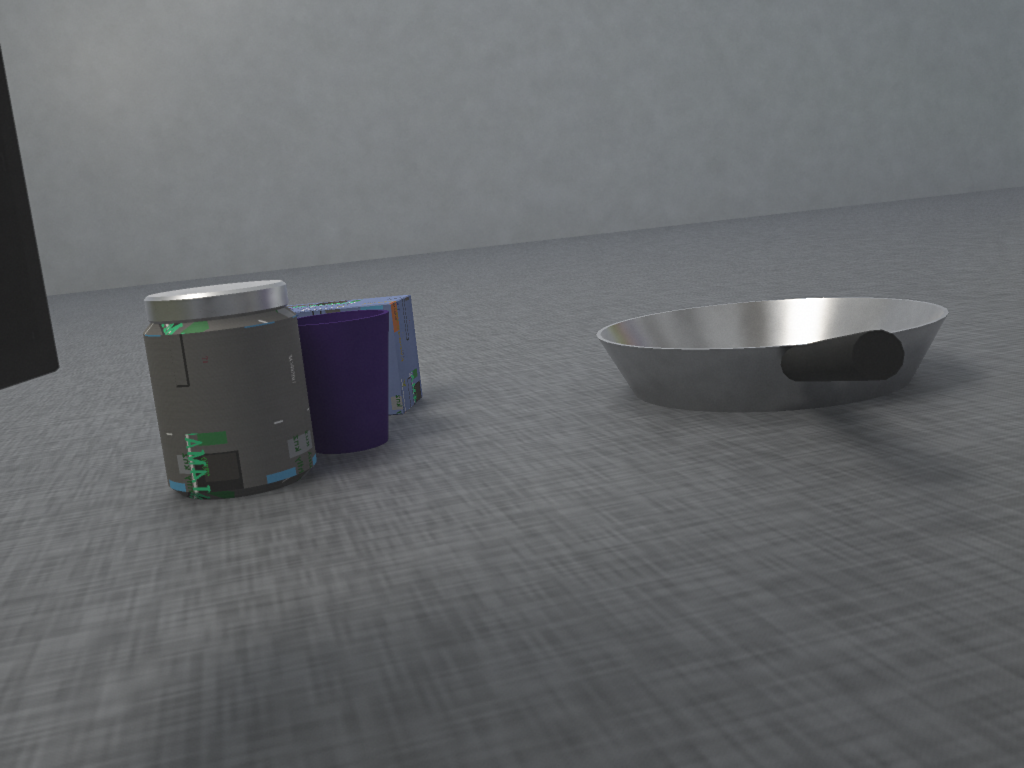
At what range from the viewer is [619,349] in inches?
26.09

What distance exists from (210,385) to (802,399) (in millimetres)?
352

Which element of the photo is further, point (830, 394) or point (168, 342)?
point (830, 394)

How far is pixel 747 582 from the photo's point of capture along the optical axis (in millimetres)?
360

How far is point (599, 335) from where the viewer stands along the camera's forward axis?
711 millimetres

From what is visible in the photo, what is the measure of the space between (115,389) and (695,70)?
3.29 m

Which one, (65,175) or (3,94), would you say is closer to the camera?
(3,94)

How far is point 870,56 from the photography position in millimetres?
4050

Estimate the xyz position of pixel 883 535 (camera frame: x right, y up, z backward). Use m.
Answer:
(0.148, -0.060, -0.393)

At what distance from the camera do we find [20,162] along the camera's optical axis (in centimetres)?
31.0

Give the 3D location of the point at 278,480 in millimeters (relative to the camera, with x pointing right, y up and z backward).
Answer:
(-130, -54, -549)

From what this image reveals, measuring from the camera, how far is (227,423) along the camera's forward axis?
1.749 ft

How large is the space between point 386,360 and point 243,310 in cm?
12.2

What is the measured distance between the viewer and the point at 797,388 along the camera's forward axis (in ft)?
1.99

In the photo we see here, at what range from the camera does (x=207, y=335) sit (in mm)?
524

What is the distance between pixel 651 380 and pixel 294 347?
236 millimetres

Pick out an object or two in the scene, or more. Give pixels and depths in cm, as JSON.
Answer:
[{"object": "pan", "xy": [774, 366], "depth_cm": 59.8}, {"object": "jar", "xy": [229, 389], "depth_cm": 53.0}]
